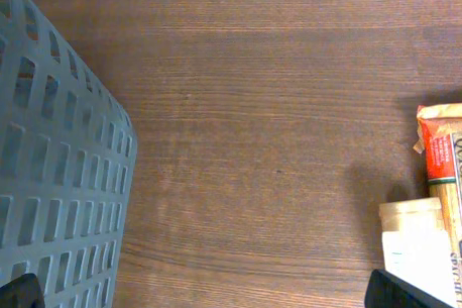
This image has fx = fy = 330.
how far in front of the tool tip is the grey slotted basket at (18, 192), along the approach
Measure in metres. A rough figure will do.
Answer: 0.08
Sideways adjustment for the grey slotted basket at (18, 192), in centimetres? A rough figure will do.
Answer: 10 to the left
